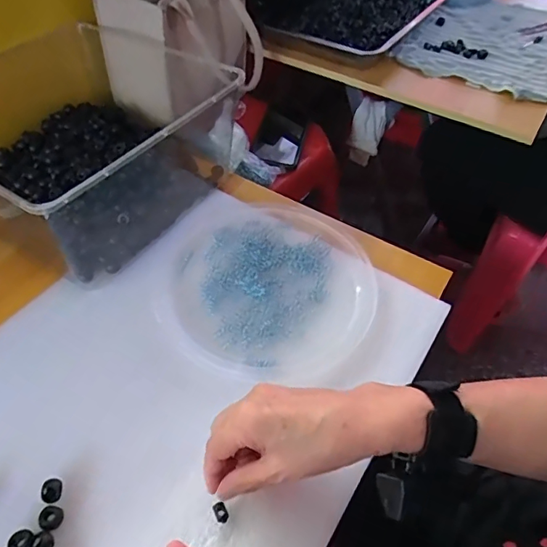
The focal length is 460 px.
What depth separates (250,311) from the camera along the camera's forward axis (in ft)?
1.651

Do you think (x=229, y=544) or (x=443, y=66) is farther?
(x=443, y=66)

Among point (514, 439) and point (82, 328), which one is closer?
point (514, 439)

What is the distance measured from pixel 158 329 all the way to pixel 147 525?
0.587ft

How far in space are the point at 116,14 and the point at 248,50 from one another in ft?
0.719

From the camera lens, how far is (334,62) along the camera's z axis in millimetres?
749

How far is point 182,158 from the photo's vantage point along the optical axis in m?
0.661

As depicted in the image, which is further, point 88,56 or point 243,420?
point 88,56

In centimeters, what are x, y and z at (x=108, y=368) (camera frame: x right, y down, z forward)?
(-15.8, 9.1, 44.4)

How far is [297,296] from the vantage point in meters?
0.519

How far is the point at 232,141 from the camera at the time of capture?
67.1 cm

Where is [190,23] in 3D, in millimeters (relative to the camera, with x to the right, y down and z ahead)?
(-118, -355, 650)

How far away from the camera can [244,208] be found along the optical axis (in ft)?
1.983

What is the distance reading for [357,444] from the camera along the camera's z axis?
0.333m

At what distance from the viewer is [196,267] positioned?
547mm

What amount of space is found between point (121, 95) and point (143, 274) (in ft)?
1.148

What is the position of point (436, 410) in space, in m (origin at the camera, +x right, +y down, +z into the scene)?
(0.118, 0.099, 0.342)

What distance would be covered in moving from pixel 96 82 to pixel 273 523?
664 millimetres

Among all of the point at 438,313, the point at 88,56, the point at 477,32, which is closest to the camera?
the point at 438,313

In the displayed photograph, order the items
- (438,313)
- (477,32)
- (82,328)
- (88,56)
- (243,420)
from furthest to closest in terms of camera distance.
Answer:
(477,32), (88,56), (438,313), (82,328), (243,420)

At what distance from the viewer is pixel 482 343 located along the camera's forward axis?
1035 millimetres

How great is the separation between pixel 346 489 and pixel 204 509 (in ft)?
0.391

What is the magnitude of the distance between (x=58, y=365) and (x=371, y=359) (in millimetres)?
310
